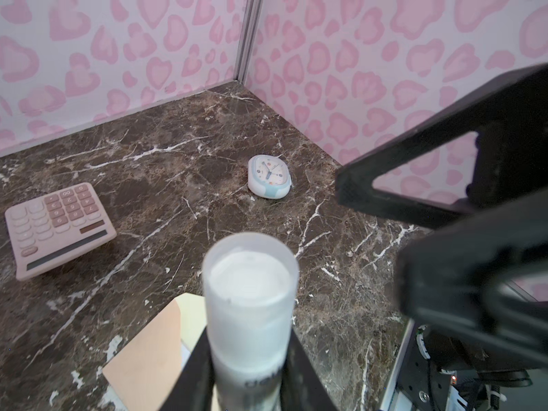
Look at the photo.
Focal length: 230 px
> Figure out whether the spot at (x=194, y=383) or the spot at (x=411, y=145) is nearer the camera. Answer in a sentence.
From the camera's viewpoint, the closer of the spot at (x=411, y=145) and the spot at (x=194, y=383) is the spot at (x=194, y=383).
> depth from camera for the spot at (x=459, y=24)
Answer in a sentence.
The spot at (x=459, y=24) lies at roughly 47.3 cm from the camera.
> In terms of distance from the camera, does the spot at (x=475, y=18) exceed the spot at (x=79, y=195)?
Yes
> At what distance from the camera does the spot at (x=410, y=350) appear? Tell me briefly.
The camera depth at the spot at (x=410, y=350) is 41.5 cm.
